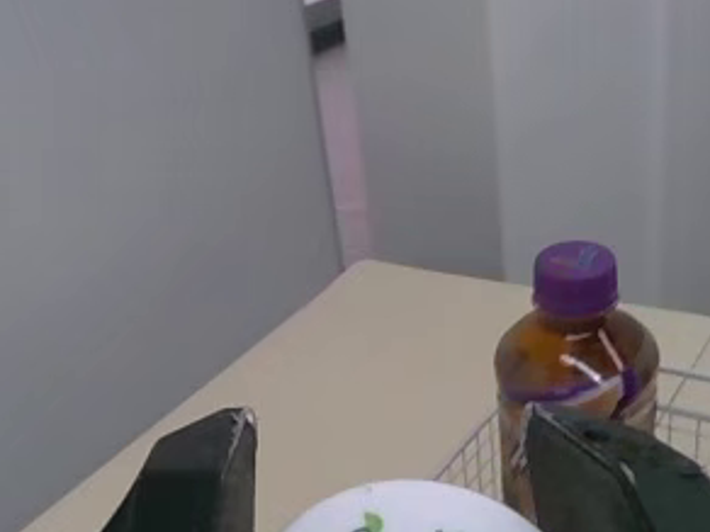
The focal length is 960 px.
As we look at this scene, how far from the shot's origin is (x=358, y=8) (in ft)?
3.433

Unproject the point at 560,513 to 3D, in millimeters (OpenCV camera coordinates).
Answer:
(19, 23, 88)

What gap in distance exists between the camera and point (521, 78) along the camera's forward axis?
3.197 ft

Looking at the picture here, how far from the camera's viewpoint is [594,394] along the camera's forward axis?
0.349 meters

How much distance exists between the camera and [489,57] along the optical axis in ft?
3.116

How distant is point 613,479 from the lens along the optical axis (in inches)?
3.02

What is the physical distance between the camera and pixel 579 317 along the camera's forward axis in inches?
13.58

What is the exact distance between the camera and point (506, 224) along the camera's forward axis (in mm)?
1022

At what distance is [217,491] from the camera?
7.3cm

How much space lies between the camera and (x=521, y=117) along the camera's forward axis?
0.991 meters
